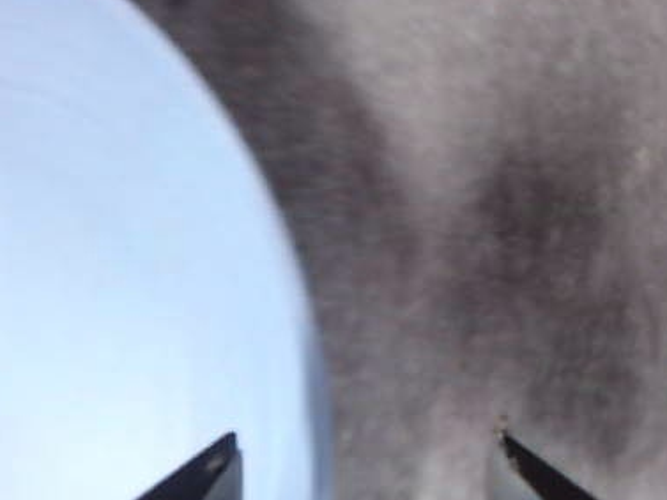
The tabletop at (636, 143) is how far from the camera?
[A] 7.7 in [B] 3.5 in [C] 5.2 in [D] 2.3 in
-> [C]
Find out if the point at (252, 189) is farther than 3 in from the camera
[A] No [B] Yes
-> [B]
distance from the tabletop at (636, 143) to the point at (195, 465)?
[A] 5.3 in [B] 3.4 in
-> [B]
Along the viewing direction, how far away is the point at (253, 295)?
[A] 6.2 in [B] 3.4 in [C] 1.9 in
-> [A]
Could you estimate how far the point at (195, 465) is from the camera?
[A] 12.2 in [B] 6.2 in [C] 8.7 in [D] 4.4 in
-> [D]
